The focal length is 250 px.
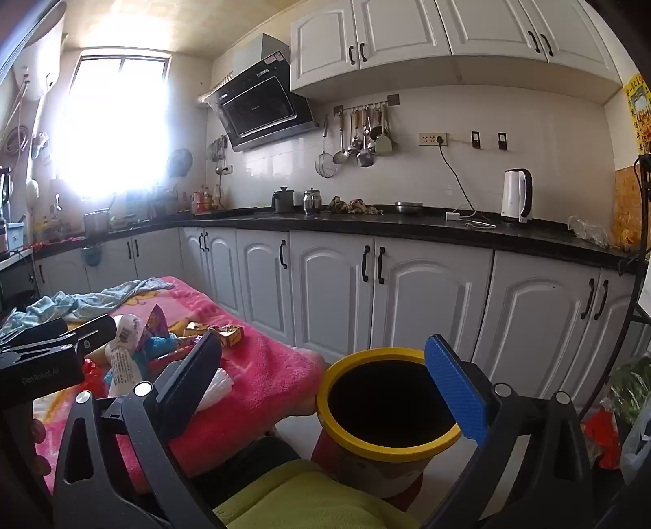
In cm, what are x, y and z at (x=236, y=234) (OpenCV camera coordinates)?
(-46.8, -17.9, 128.5)

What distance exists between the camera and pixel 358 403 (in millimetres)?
483

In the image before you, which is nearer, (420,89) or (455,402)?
(455,402)

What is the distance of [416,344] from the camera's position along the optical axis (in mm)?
810

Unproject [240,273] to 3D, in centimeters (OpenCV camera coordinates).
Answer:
(-46.0, 3.1, 133.8)

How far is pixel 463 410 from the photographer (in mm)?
68

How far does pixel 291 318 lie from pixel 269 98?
55.62 inches

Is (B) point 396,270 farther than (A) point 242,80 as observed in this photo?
No

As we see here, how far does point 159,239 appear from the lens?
162.3 centimetres

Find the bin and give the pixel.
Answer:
(386, 443)

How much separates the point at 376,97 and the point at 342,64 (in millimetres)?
331

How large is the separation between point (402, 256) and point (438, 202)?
0.589 m

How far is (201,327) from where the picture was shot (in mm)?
443

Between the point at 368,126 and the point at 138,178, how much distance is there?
205.2 cm

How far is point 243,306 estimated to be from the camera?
1.403 metres

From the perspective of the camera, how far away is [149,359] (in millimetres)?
328

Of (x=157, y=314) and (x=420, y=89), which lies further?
(x=420, y=89)

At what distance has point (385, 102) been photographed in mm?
1174
